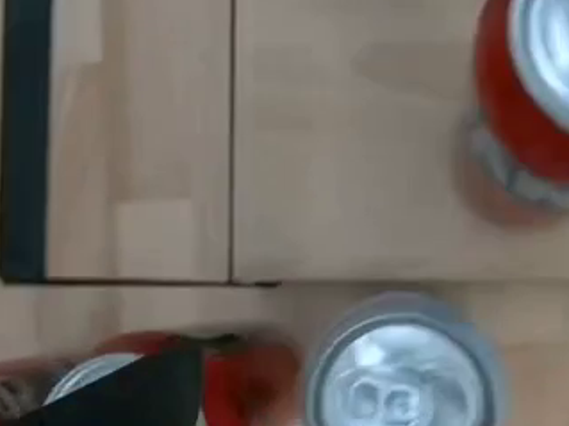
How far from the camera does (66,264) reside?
1.039ft

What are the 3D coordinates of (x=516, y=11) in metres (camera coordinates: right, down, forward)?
(0.049, -0.043, 0.121)

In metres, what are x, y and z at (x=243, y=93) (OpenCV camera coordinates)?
(-0.017, -0.052, 0.263)

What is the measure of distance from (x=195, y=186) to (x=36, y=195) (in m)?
0.185

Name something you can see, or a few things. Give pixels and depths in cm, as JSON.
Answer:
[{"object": "silver can", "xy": [404, 393], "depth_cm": 15.6}]

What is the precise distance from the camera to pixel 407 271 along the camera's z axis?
0.235m

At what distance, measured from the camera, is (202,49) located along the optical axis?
1.042 feet

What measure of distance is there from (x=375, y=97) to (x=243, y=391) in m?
0.135

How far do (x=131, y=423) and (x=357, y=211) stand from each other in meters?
0.174

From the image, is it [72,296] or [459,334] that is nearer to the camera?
[459,334]

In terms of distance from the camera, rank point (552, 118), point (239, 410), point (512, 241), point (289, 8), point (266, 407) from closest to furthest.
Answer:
point (552, 118) < point (239, 410) < point (266, 407) < point (512, 241) < point (289, 8)

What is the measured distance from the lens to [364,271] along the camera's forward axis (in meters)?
0.239

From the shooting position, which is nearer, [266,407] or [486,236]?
[266,407]

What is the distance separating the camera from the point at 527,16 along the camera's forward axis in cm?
12.0

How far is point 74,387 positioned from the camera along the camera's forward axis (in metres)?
0.165

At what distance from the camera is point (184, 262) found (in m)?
0.303

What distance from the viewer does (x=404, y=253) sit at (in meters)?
0.236
